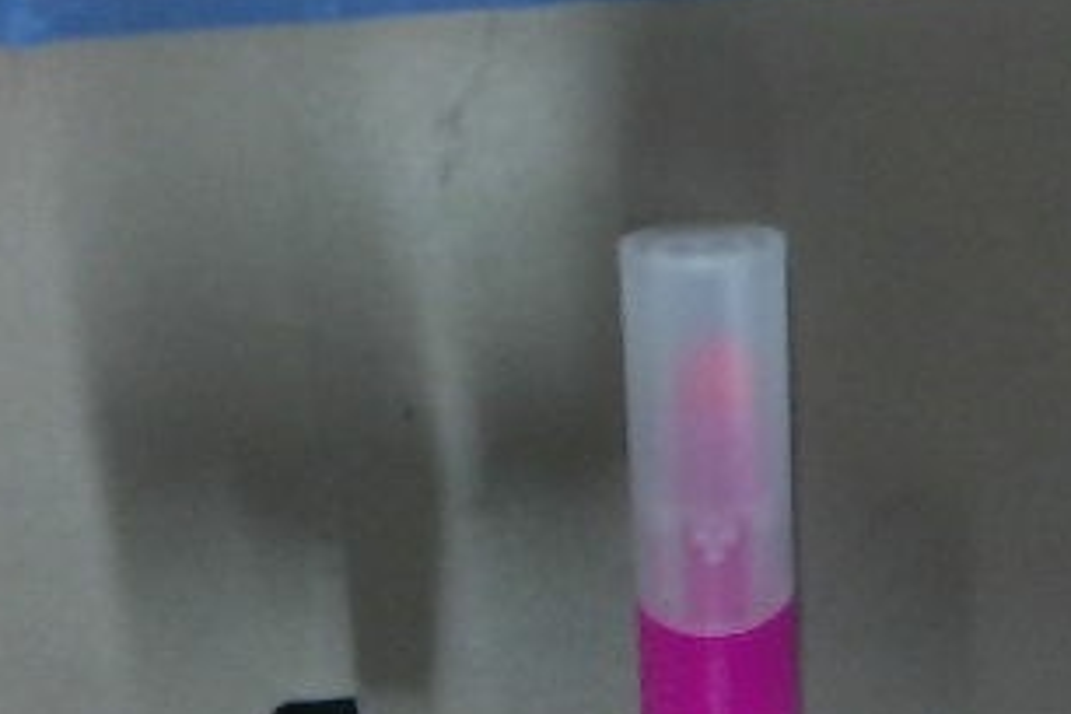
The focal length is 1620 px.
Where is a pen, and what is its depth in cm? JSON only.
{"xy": [701, 288], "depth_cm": 15.6}
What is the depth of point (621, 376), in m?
0.161
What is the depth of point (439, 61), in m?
0.155
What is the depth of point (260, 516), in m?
0.163
